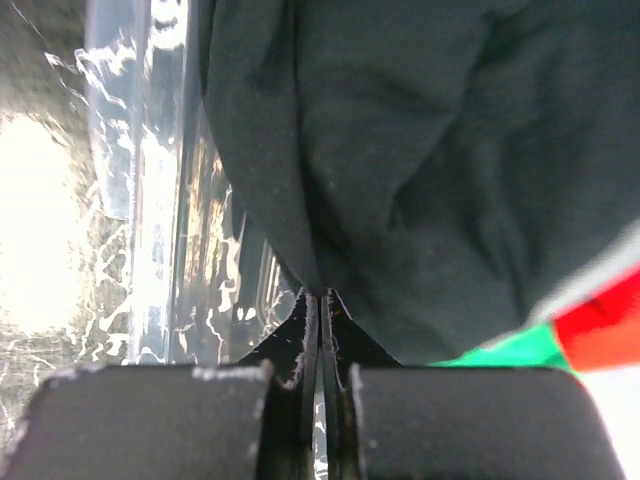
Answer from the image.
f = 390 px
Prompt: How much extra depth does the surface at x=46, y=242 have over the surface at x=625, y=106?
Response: It's 7.3 centimeters deeper.

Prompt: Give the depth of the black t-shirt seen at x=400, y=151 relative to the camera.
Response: About 18.1 centimeters from the camera.

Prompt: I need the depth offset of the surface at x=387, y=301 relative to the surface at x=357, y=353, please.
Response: Roughly 9.4 centimeters.

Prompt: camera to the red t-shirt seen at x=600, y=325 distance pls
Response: It's 18.9 centimeters away.

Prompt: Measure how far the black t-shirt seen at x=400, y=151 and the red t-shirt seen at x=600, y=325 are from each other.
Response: About 12.9 centimeters apart.

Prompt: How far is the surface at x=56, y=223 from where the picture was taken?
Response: I'd say 21.8 centimeters.

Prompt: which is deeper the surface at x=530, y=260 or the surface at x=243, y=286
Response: The more distant is the surface at x=243, y=286.

